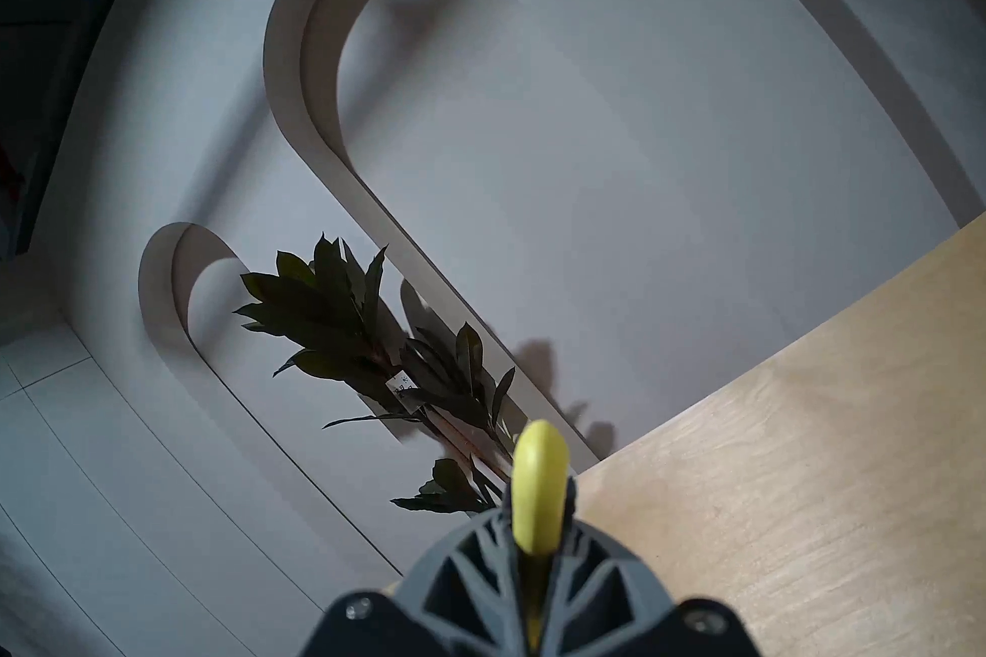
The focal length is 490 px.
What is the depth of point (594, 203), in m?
1.482
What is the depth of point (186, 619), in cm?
189.5
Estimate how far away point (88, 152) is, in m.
1.752
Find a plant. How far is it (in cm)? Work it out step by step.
Location: (322, 304)
Edges: (287, 252), (476, 460)
Apparent span = √((476 − 287)² + (460 − 252)²) = 281 px
True span ≈ 85.8 cm
Depth = focal length × true span / apparent span = 490 × 85.8 / 281 = 149.6 cm
